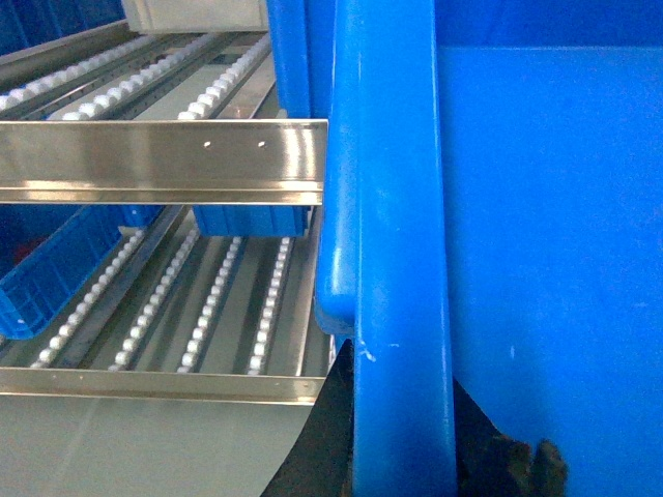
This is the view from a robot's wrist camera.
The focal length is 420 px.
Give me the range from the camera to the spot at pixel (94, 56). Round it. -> Roughly 99 centimeters.
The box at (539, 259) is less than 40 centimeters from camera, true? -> Yes.
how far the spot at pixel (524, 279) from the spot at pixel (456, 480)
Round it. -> Roughly 19 centimeters.
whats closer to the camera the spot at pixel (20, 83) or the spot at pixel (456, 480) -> The spot at pixel (456, 480).
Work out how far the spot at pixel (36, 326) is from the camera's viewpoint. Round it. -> Roughly 90 centimeters.
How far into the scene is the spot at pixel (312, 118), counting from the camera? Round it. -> Roughly 43 centimeters.
